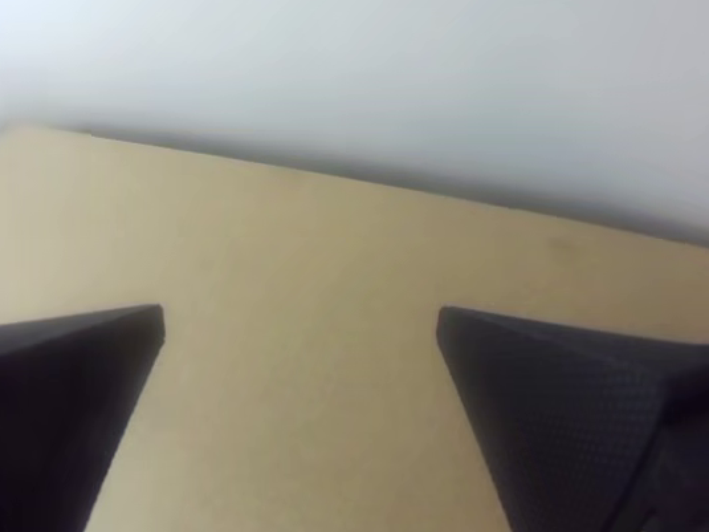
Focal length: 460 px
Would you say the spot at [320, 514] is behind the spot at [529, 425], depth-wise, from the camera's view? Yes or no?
yes
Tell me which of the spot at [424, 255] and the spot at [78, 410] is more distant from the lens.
the spot at [424, 255]
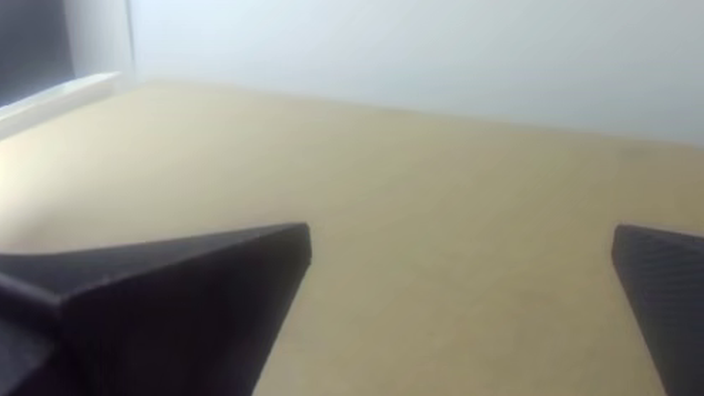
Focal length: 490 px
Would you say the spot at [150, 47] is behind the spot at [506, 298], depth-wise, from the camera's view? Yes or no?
yes
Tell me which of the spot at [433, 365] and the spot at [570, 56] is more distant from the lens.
the spot at [570, 56]
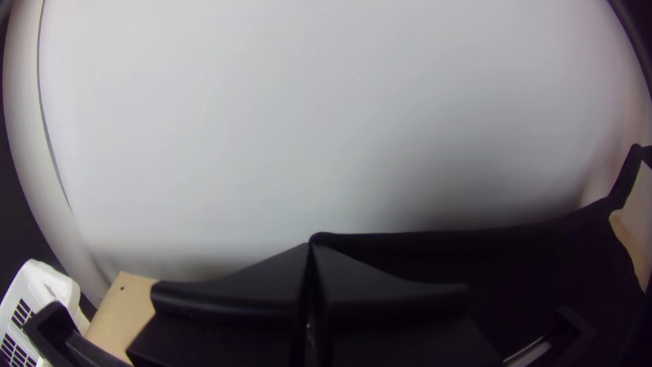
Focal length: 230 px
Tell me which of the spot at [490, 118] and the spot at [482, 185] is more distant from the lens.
the spot at [482, 185]
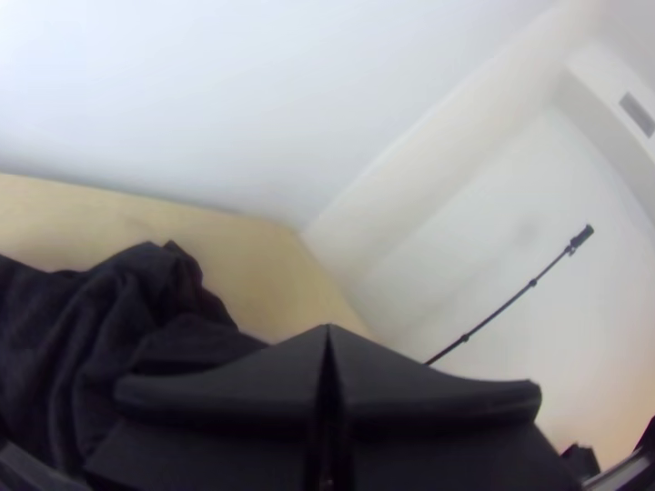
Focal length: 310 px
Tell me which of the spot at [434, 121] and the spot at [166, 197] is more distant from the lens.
the spot at [434, 121]
